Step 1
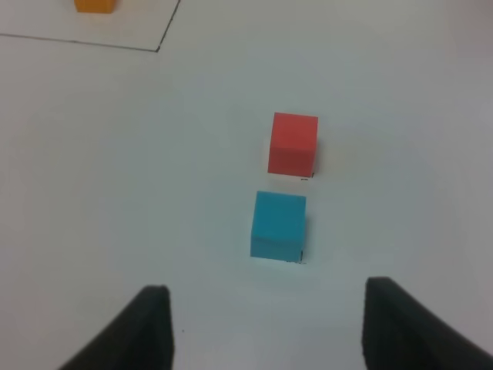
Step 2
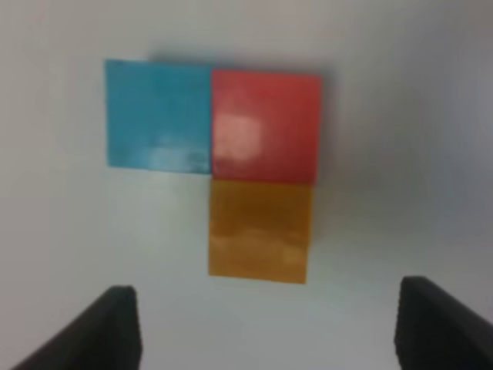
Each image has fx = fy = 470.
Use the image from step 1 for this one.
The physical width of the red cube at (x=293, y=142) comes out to 41 mm.
